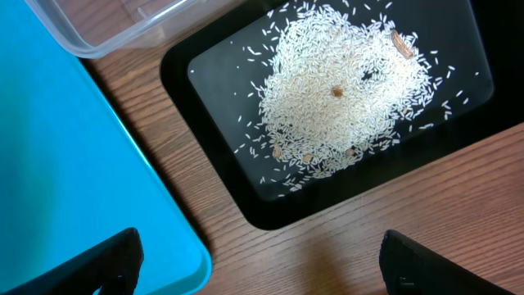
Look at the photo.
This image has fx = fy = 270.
Input: Figure out whether the black tray at [270, 212] lies left or right of the hand.
Output: right
Input: How far does the hand need to go straight ahead to be even with the black tray at [270, 212]?
Output: 0.159 metres
